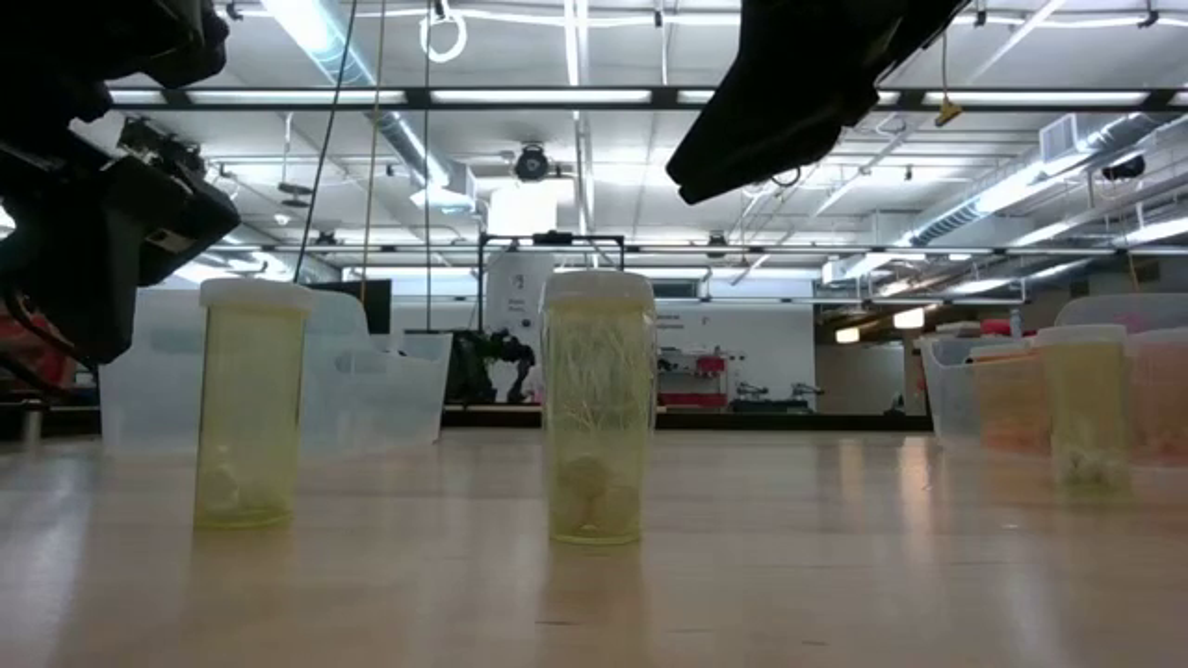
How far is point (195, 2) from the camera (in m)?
0.213
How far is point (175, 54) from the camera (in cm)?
21.7
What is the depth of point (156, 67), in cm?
22.8
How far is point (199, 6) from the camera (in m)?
0.216
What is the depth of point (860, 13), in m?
0.203
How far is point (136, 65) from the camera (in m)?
0.217
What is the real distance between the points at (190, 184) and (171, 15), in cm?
6.7
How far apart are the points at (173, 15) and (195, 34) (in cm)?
0.8
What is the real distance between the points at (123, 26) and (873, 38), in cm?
25.2
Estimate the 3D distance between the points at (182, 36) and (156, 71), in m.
0.029
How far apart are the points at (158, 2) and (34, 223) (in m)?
0.089
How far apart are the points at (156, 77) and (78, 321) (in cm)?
10.3
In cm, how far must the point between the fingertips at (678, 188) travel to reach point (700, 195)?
2.8
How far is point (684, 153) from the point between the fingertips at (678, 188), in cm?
3.5
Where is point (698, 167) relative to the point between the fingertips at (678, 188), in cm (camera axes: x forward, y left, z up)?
-3.6, -0.4, 0.1
